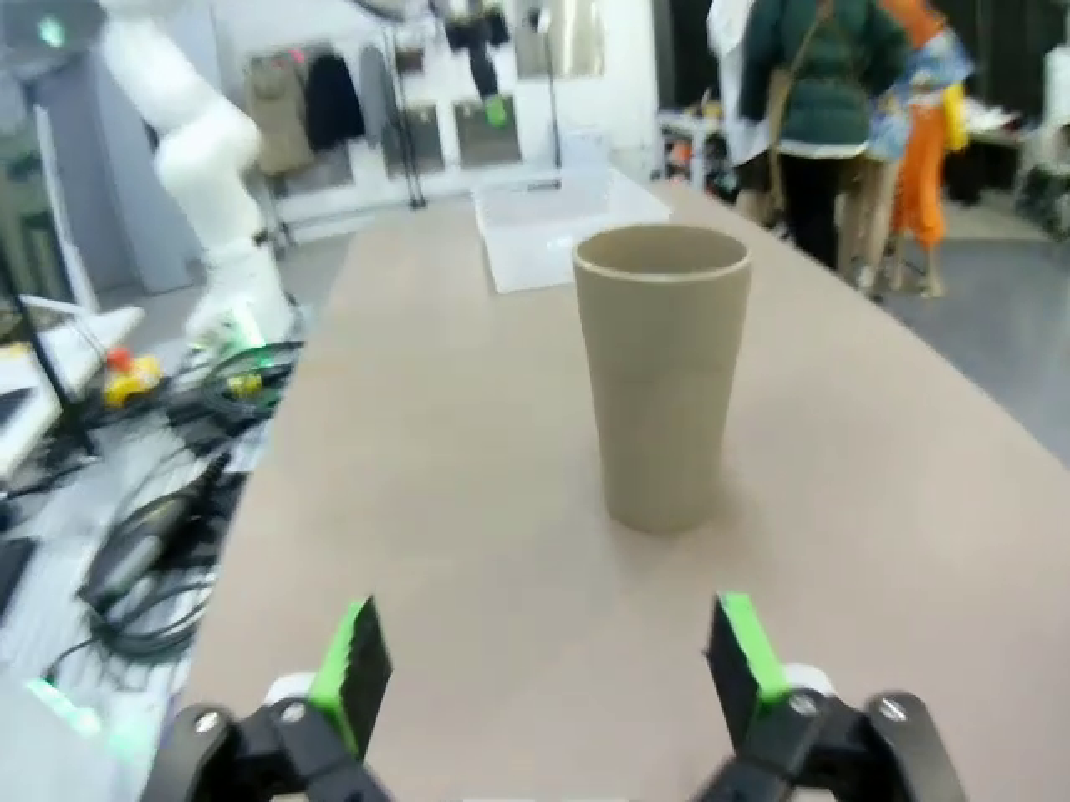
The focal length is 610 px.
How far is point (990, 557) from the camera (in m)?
0.283
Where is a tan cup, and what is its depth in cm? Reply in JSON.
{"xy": [662, 291], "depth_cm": 24.4}
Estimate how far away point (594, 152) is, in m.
3.916
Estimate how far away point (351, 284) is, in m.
0.743
